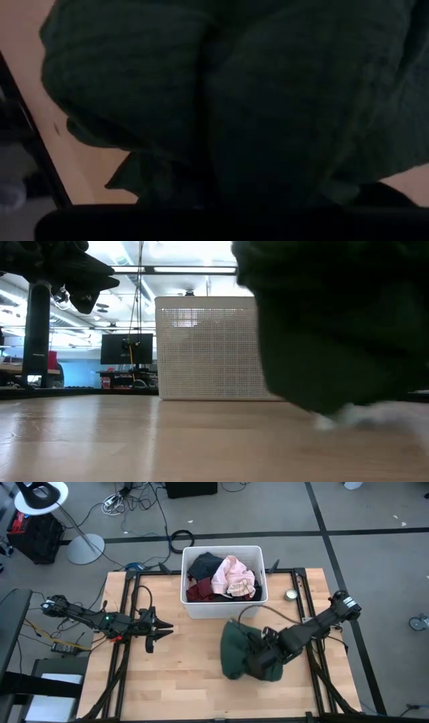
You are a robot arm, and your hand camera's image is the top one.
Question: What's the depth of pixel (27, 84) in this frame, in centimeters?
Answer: 29.3 cm

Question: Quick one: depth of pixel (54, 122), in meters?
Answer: 0.292 m

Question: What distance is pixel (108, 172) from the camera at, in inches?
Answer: 11.5 in

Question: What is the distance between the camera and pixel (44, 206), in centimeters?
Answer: 30.9 cm

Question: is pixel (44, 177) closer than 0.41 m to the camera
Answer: yes

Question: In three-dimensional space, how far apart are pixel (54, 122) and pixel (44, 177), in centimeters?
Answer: 7.8 cm

